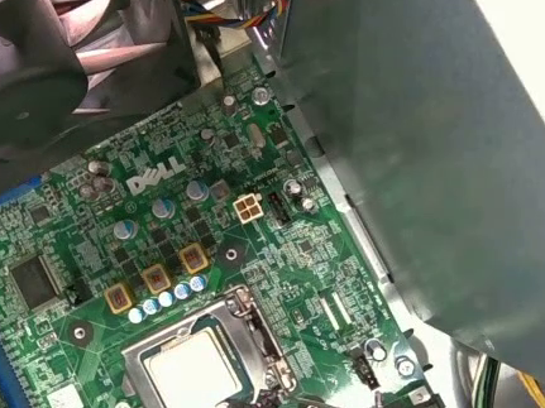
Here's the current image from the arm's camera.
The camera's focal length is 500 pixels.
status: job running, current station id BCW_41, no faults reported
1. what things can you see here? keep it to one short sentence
a green circuit board with a processor, a dark fan, a grey metal panel and some coloured wires.
2. Straight-line distance, the black fan seen at (x=6, y=44) to the cpu seen at (x=191, y=374) in cm?
15.1 centimetres
3. Find the distance between the black fan seen at (x=6, y=44) and the camera. In cm, please.
10.4 centimetres
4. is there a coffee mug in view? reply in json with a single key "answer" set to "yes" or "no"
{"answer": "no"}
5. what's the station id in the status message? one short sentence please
the station id is BCW_41.
6. Depth of the cpu seen at (x=191, y=374) from the viewer in cm?
20.8 centimetres
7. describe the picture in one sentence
it's a look inside an open desktop computer, with a green dell motherboard, a bare processor in its socket, a dark fan at the top left and a grey metal panel on the right.
